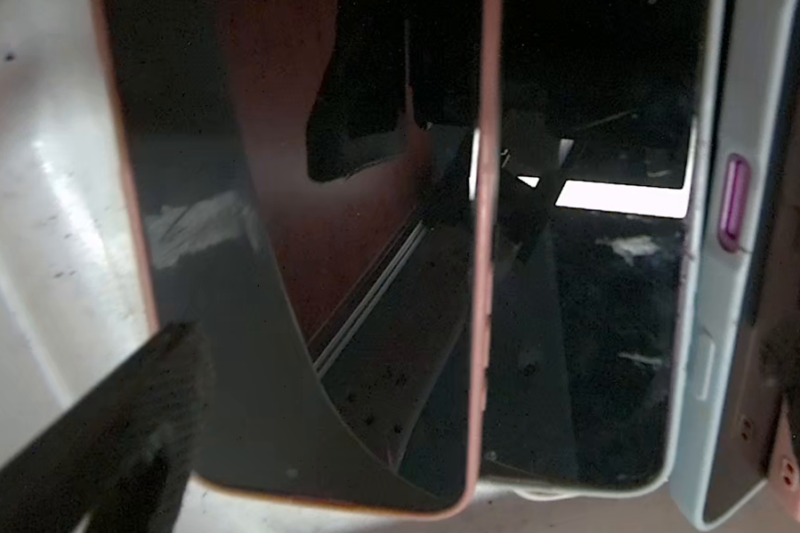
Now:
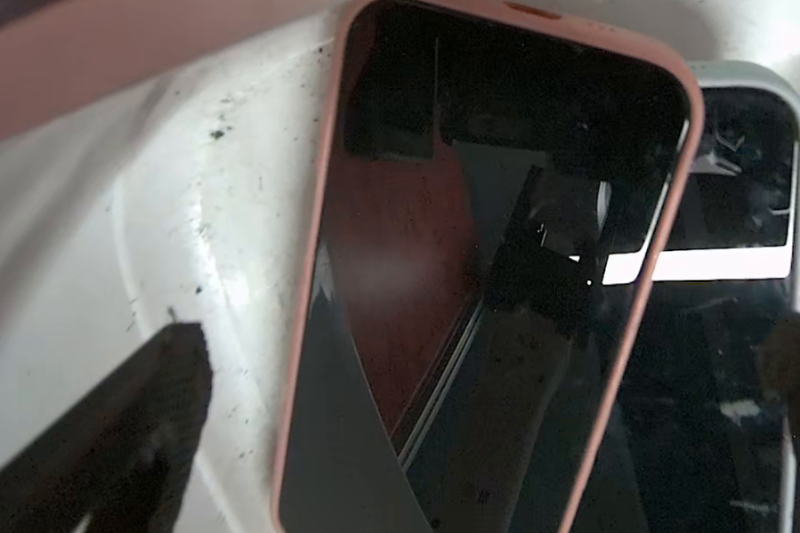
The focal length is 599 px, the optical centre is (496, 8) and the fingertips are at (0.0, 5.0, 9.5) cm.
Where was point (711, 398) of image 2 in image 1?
[603, 234]
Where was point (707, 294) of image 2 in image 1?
[606, 109]
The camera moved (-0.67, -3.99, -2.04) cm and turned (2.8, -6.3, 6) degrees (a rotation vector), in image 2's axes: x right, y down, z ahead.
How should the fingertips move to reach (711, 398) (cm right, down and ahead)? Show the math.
Match in image 1: (603, 234)
Lens distortion: small
Without the rotation = (603, 234) rotated by (-2.8, 6.3, -6) degrees = (701, 258)
Parallax in y = 258 − 398 = -140 px
Pixels from centre = 258 − 8 = 250 px
Depth = (focal length × move down − pixels from centre × move ahead) ÷ parallax = (599 × (-3.99) − 250 × (-2.04)) ÷ (-140) = (-2390.01 − (-510)) ÷ (-140) = -1880.01 ÷ (-140) = 13.4 cm
Right of the camera ≈ 4.8 cm
Down from the camera ≈ 8.2 cm
From the fingertips = (right, down, depth) − fingertips = (4.8, 8.2, 13.4) − (0.0, 5.0, 9.5) = (4.8, 3.2, 3.9) cm
If I closed now, would that point be between the fingertips? no
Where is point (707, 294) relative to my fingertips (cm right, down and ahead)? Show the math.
Match in image 1: (606, 109)
Lens distortion: small
Without the rotation = (606, 109) rotated by (-2.8, 6.3, -6) degrees = (689, 127)
Parallax in y = 127 − 294 = -167 px
Pixels from centre = 127 − 8 = 119 px
Depth = (focal length × move down − pixels from centre × move ahead) ÷ parallax = (599 × (-3.99) − 119 × (-2.04)) ÷ (-167) = (-2390.01 − (-242.76)) ÷ (-167) = -2147.25 ÷ (-167) = 12.9 cm
Right of the camera ≈ 4.6 cm
Down from the camera ≈ 5.8 cm
From the fingertips = (right, down, depth) − fingertips = (4.6, 5.8, 12.9) − (0.0, 5.0, 9.5) = (4.6, 0.8, 3.4) cm
If I closed now, would that point be between the fingertips? no
